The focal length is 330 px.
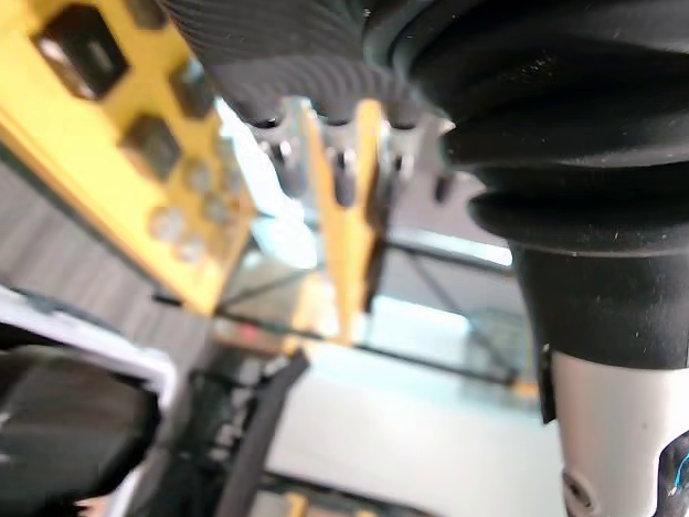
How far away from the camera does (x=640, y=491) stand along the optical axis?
81 mm

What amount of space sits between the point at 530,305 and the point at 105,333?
1.400ft

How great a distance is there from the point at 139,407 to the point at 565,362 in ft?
1.586

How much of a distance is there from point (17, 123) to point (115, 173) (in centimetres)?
17.5

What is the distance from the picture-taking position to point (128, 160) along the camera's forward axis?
2.125 feet

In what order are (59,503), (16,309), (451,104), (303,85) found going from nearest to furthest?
(451,104)
(303,85)
(16,309)
(59,503)

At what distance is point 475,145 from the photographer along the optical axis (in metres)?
0.061

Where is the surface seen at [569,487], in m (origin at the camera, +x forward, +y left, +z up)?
(0.101, -0.072, -0.073)

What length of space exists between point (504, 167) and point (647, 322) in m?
0.044

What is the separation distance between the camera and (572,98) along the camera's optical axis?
48 millimetres

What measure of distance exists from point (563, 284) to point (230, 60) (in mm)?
90

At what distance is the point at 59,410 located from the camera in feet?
0.998

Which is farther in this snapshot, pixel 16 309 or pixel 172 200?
pixel 172 200

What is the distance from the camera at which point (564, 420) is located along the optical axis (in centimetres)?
8.9

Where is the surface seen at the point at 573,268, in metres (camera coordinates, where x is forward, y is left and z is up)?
(0.068, -0.048, -0.002)

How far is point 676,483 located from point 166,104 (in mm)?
862

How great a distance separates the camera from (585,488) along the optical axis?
0.092 metres

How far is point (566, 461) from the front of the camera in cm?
9.6

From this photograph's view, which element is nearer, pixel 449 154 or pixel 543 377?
pixel 449 154

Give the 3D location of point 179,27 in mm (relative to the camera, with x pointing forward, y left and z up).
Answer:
(74, 35, 49)

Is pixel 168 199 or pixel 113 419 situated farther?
pixel 168 199

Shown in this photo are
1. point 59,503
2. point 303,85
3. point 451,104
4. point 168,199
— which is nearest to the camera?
point 451,104

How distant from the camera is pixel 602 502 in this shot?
0.294 ft
